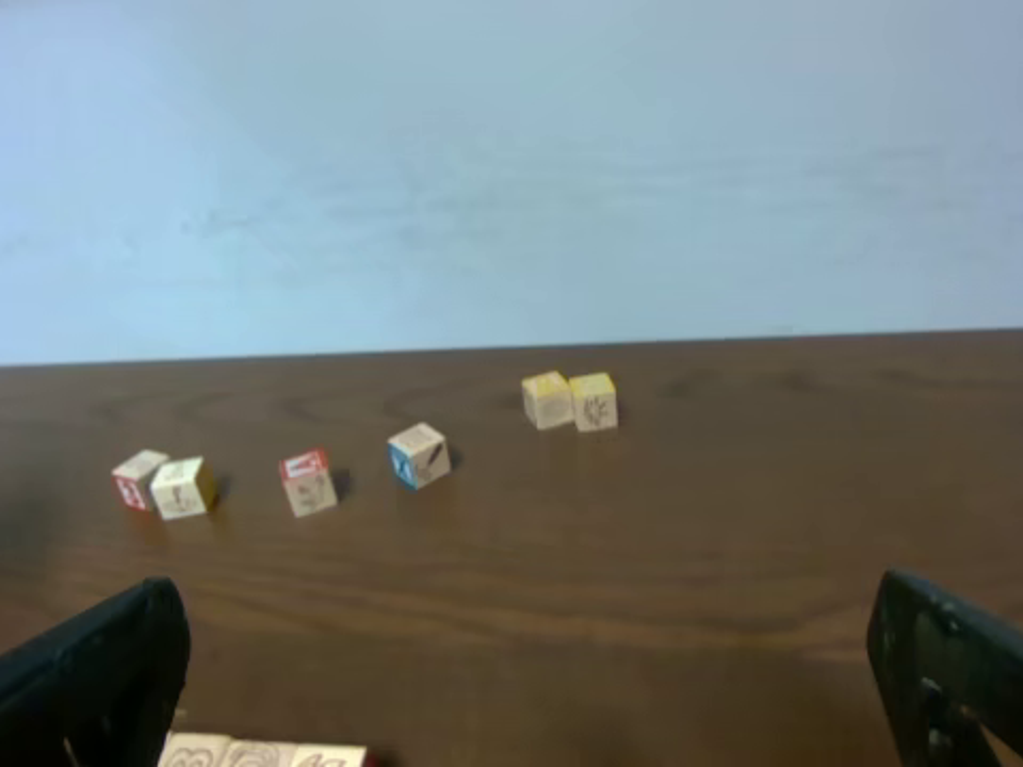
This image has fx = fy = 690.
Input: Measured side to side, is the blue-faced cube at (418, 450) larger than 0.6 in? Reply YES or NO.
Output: YES
